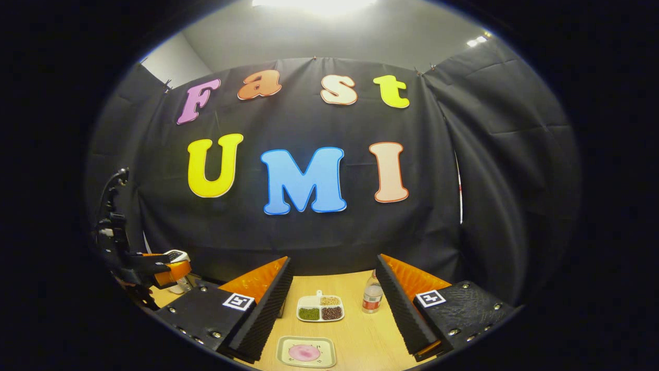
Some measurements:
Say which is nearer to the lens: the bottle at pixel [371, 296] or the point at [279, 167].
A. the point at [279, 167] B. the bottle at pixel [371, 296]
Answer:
B
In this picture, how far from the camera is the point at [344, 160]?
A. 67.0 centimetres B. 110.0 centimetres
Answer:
A
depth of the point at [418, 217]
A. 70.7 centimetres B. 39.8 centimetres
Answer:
A
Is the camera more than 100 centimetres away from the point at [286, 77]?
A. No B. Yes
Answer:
A
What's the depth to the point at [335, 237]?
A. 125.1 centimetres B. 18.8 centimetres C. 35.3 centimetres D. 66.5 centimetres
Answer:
D
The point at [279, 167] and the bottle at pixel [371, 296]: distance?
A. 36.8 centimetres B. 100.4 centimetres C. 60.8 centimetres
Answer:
C
